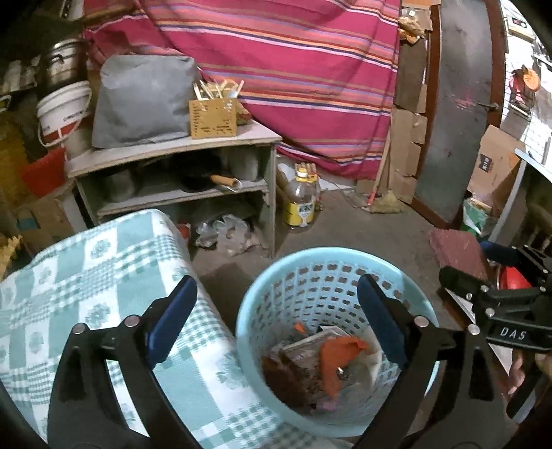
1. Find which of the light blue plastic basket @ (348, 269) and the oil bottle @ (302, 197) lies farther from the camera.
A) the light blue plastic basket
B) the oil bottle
B
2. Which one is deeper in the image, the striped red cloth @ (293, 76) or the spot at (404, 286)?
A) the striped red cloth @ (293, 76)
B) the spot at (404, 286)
A
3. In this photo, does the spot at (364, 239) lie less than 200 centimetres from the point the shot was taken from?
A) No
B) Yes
B
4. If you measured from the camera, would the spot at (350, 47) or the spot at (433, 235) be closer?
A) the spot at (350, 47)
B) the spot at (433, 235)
B
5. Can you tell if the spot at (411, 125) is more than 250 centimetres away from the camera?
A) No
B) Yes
A
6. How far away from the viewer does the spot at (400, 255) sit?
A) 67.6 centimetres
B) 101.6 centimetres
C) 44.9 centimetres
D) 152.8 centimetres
B
